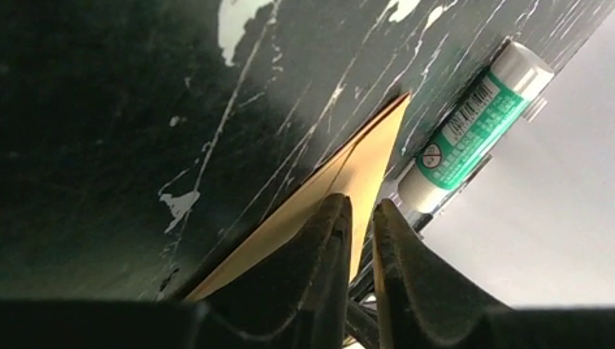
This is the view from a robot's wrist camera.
<question>the point at <576, 149> vs the point at <143, 61>, which is further away</question>
<answer>the point at <576, 149></answer>
<question>Estimate depth: the point at <150, 139>. Roughly is fine.</question>
<answer>about 59 millimeters</answer>
<question>Compare the point at <124, 240> with the point at <589, 57>: which one is closer to the camera?</question>
<answer>the point at <124, 240></answer>
<question>Of the point at <285, 216> and the point at <450, 110>, which has the smaller depth?</question>
<answer>the point at <285, 216></answer>
